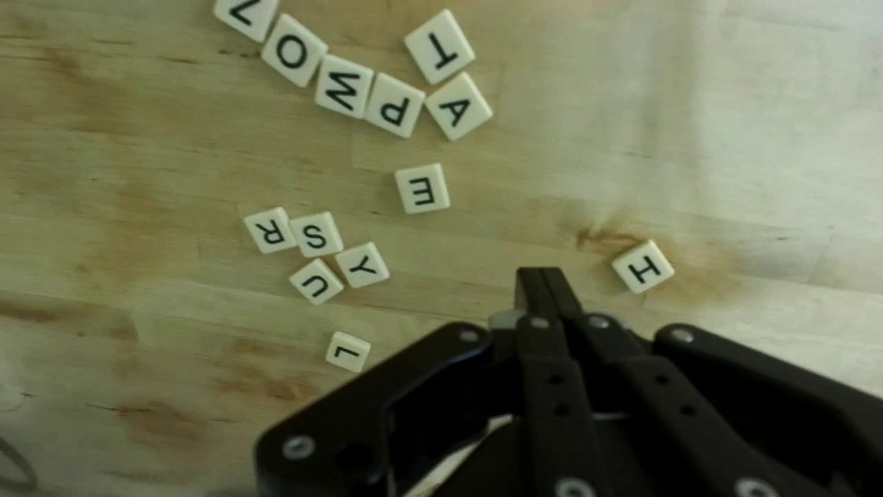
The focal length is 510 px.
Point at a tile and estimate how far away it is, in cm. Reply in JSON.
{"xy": [437, 43], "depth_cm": 17.5}
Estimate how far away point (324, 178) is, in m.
0.210
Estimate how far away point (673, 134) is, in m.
0.184
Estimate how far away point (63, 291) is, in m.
0.258
